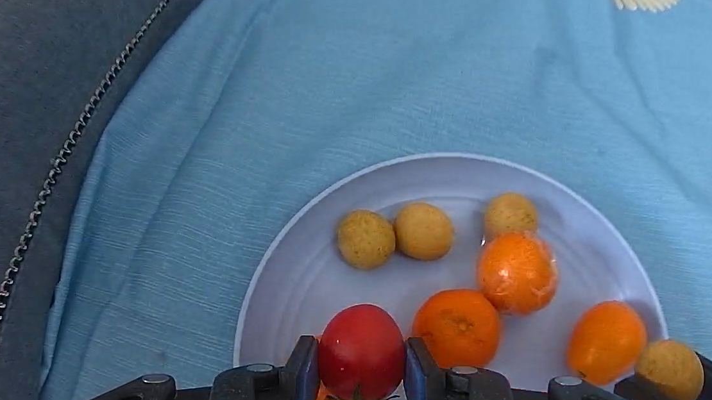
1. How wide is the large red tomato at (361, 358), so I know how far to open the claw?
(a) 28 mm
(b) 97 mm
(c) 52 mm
a
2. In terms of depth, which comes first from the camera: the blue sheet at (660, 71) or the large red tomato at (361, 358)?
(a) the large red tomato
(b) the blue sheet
a
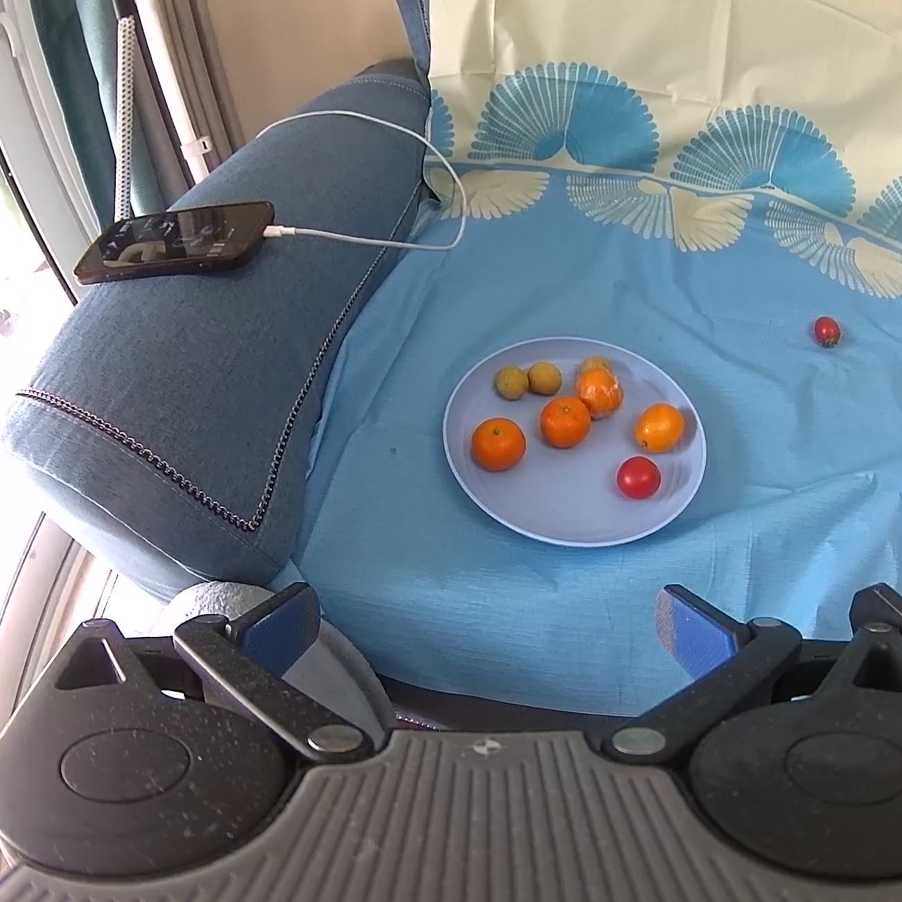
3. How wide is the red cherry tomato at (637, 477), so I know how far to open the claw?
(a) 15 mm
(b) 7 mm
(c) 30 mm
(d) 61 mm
c
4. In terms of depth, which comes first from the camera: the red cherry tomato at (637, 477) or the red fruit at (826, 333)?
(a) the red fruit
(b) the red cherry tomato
b
